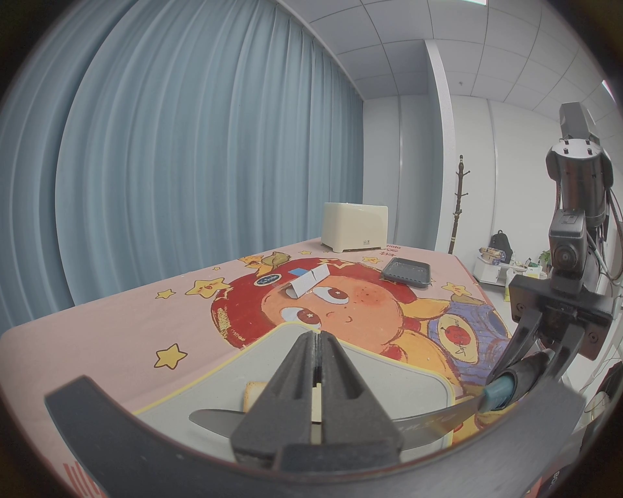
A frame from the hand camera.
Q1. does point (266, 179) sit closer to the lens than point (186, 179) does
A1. No

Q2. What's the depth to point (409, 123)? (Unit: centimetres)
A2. 203.3

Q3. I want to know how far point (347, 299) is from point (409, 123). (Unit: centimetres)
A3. 308.2

